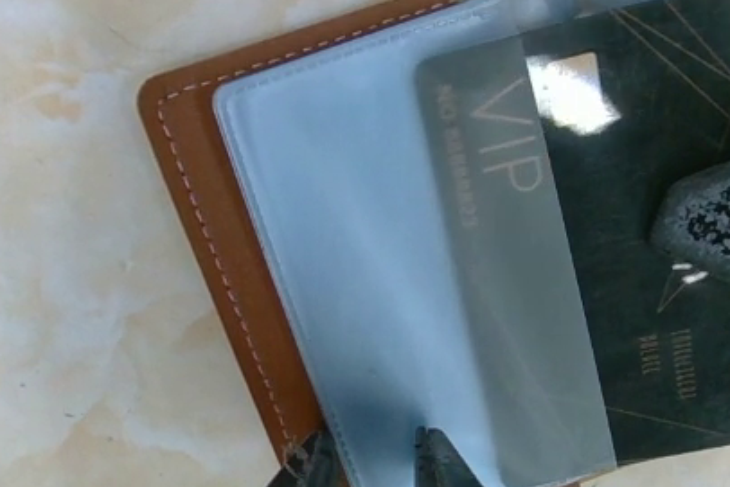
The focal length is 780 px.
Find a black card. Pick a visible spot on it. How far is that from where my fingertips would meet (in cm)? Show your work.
Where the fingertips would meet: at (374, 449), depth: about 14.9 cm
Black card: at (581, 110), depth: about 13.9 cm
Ahead = object depth - fingertip depth = 13.9 - 14.9 = -1.0 cm
Right of the fingertips: about 3.7 cm
Down from the fingertips: about -6.2 cm
Total distance = sqrt(ahead^2 + right^2 + down^2) = sqrt((-1.0)^2 + 3.7^2 + (-6.2)^2) = 7.3 cm
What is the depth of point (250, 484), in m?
0.153
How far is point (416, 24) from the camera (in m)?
0.134
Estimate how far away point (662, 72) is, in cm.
13.8
